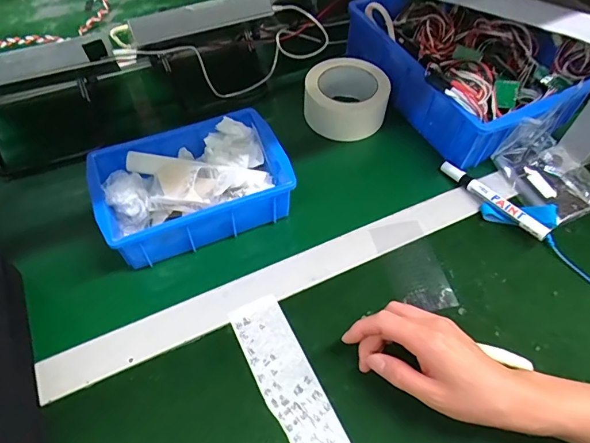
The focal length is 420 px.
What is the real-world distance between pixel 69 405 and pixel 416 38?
56.9 centimetres

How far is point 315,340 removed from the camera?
1.352 ft

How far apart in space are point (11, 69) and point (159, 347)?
363 millimetres

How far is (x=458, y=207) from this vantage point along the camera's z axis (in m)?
0.506

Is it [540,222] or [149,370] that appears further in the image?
[540,222]

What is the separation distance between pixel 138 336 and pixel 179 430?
98 millimetres

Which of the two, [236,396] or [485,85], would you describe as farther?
[485,85]

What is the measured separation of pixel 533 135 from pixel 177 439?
522 mm

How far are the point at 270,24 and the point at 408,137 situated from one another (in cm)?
32.7

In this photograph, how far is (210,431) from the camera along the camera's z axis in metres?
0.366

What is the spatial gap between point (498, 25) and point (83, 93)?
528 mm

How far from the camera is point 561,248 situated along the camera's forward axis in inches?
18.71

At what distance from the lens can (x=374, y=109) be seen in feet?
1.809

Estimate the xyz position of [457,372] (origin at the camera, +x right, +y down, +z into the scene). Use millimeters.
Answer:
(125, 116, 327)

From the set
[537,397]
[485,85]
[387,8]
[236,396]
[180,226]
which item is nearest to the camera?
[537,397]

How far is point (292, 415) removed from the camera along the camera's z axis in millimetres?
374

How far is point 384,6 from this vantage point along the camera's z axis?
56.5 cm

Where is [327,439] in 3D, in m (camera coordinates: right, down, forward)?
(0.028, 0.186, 0.362)

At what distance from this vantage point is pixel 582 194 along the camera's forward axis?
20.10 inches

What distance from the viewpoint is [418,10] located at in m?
0.613

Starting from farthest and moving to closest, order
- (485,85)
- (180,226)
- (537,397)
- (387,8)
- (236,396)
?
(387,8), (485,85), (180,226), (236,396), (537,397)

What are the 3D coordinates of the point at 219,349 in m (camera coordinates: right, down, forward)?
(-0.072, 0.122, 0.406)

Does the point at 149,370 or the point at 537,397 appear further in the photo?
the point at 149,370
